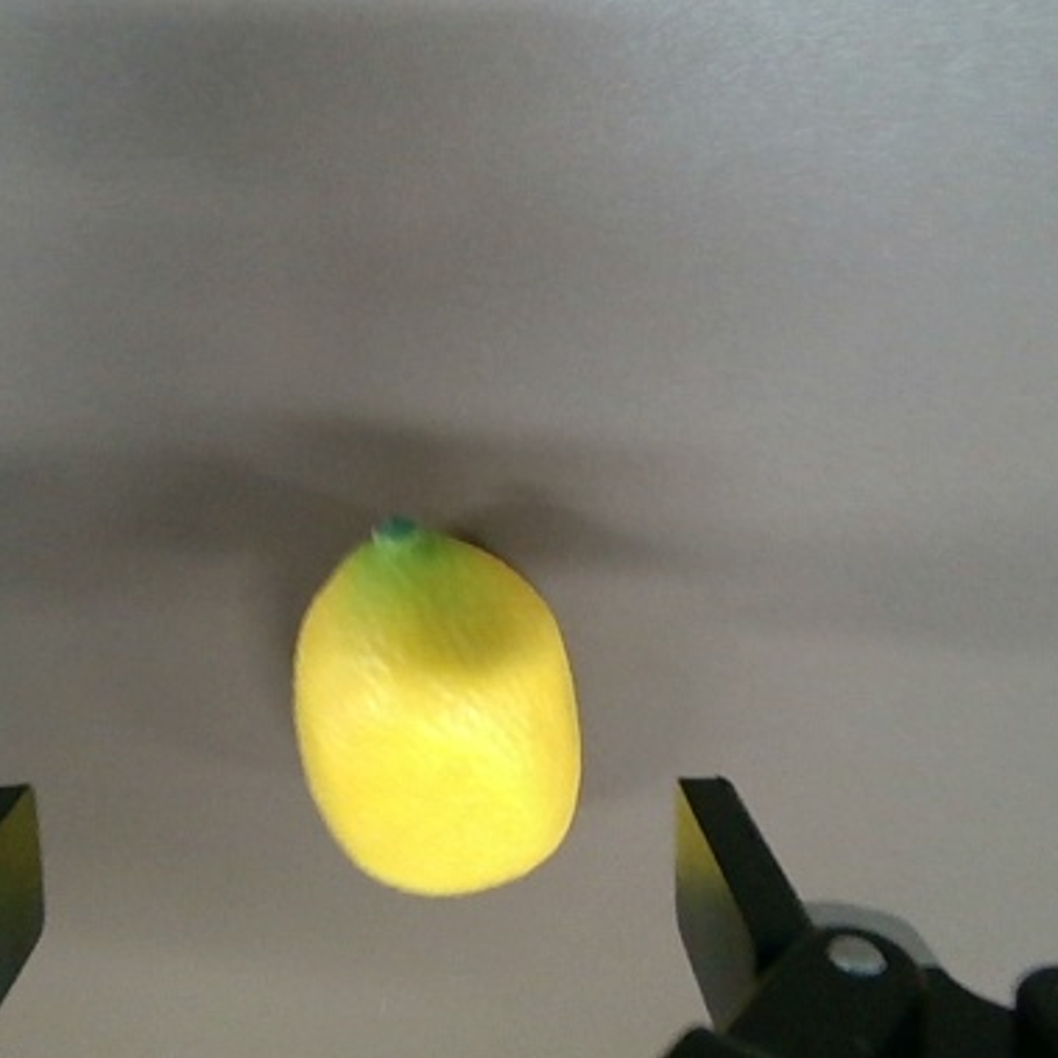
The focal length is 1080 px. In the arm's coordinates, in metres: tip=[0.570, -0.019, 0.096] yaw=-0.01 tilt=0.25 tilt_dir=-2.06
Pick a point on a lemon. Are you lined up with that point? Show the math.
Lemon: pixel (442, 707)
Going straight down, the gripper lands at: (402, 618)
Offset right in the image ≈ 0.008 m
Offset up in the image ≈ -0.016 m
Image right, in the arm's axes = (cos(yaw), sin(yaw)) = (cos(-0.01), sin(-0.01)) = (1.000, -0.010)
Image up, in the arm's axes = (-sin(yaw), cos(yaw)) = (0.010, 1.000)
Move = offset right × image right + offset up × image up = 0.008 × (1.000, -0.010) + (-0.016) × (0.010, 1.000) = (0.008, -0.016) m
Target = tip + move = (0.570, -0.019) + (0.008, -0.016) = (0.578, -0.035) m
Distance to move = √(0.008² + (-0.016)²) = 0.018 m
Lined up (within 0.02 m)? 0.018 < 0.02, so yes
